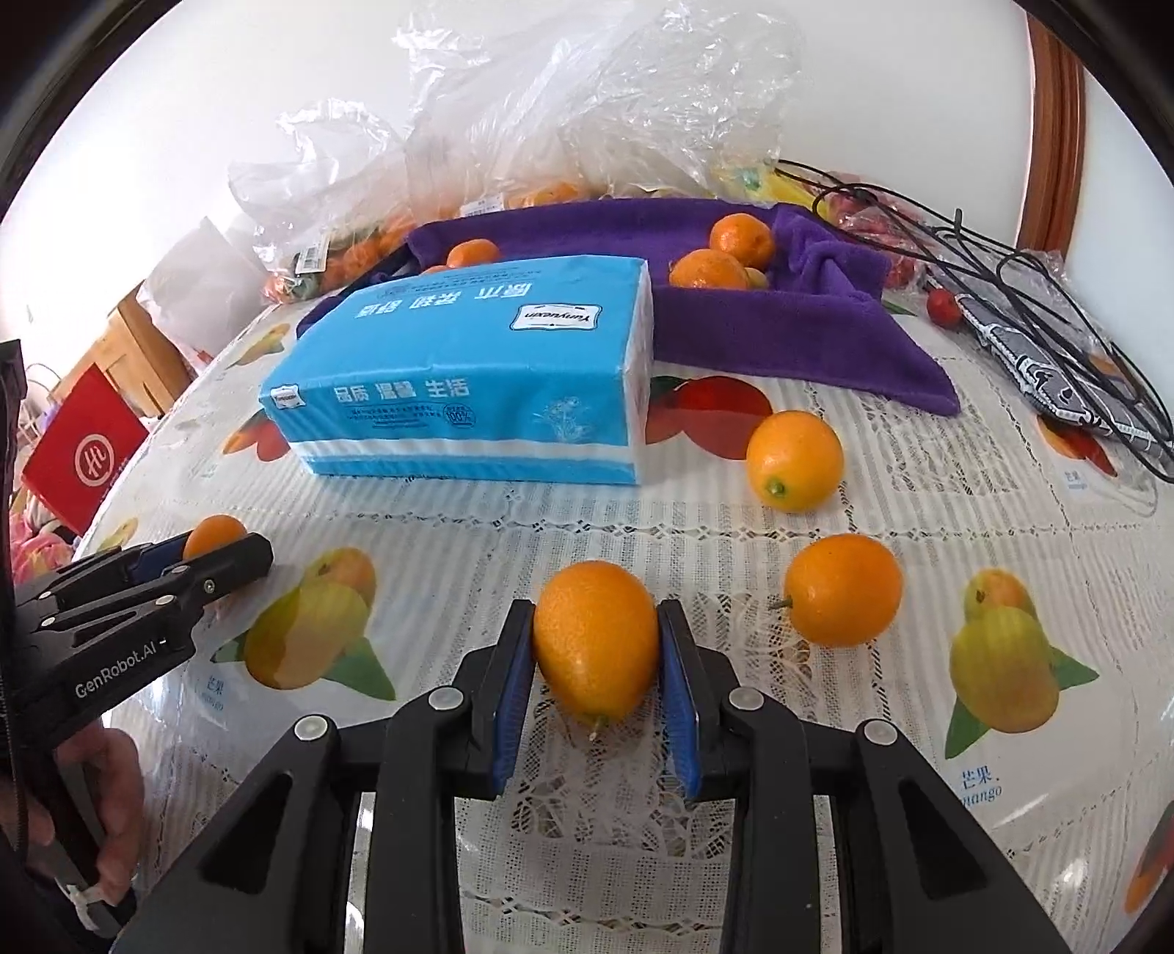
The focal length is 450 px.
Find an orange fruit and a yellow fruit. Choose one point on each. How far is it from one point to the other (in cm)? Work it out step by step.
Orange fruit: at (841, 588), depth ≈ 10.1 cm
Yellow fruit: at (596, 637), depth ≈ 9.7 cm
Gap across the image ≈ 6.2 cm
Depth gap = 10.1 - 9.7 = 0.4 cm
Straight-line distance = √(gap across the image² + depth gap²) = √(6.2² + 0.4²) = 6.2 cm
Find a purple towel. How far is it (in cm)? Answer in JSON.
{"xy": [821, 326], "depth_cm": 17.5}
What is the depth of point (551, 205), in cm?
33.2
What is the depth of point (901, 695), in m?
0.099
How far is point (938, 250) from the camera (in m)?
0.232
